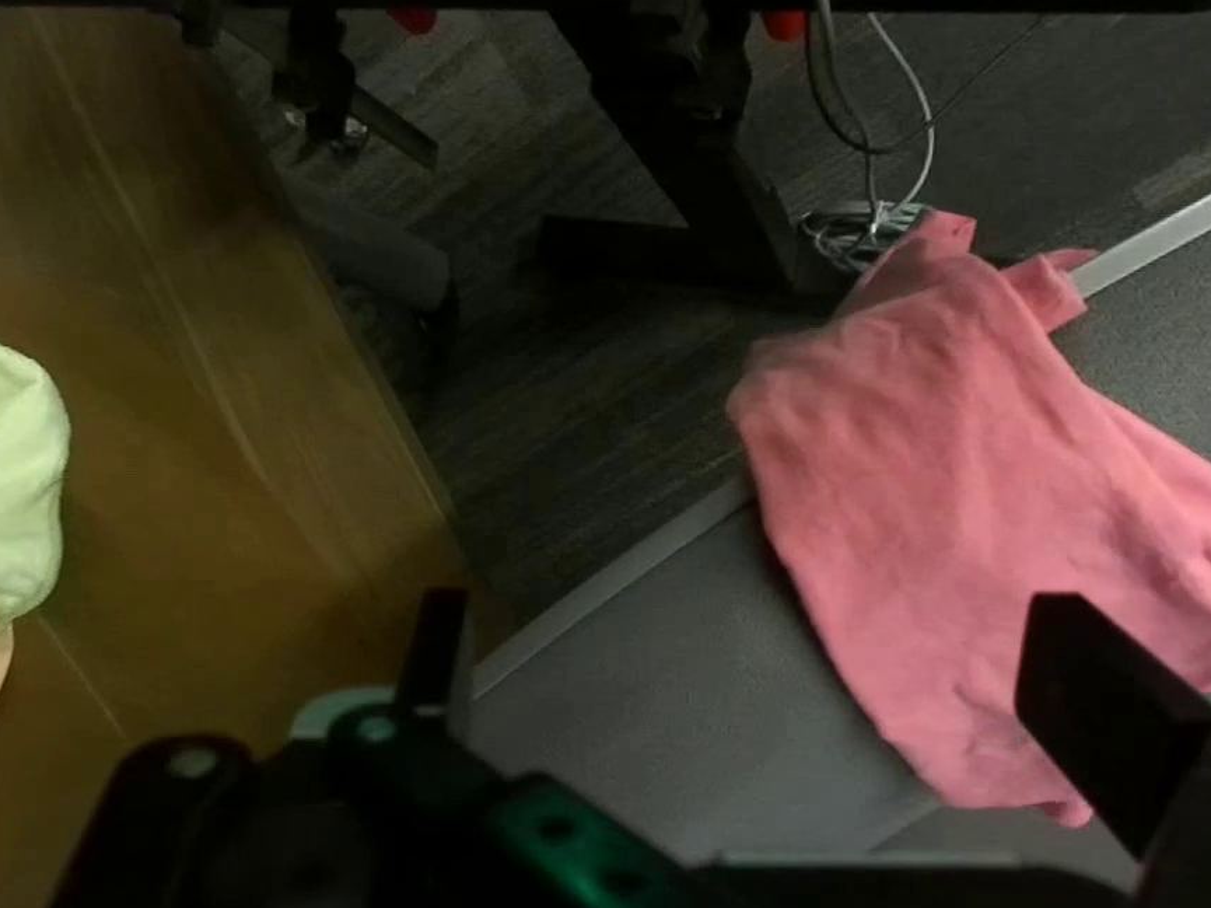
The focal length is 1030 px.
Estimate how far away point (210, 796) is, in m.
0.101
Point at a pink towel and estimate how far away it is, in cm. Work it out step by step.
Pixel: (972, 488)
Edges: (861, 706), (1175, 442)
Apparent span = √((1175 − 861)² + (706 − 442)²) = 410 px
Real span ≈ 10.0 cm
Depth = focal length × real span ÷ apparent span = 1030 × 10.0 ÷ 410 = 25.1 cm
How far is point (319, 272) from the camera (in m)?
0.750
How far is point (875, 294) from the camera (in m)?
0.300
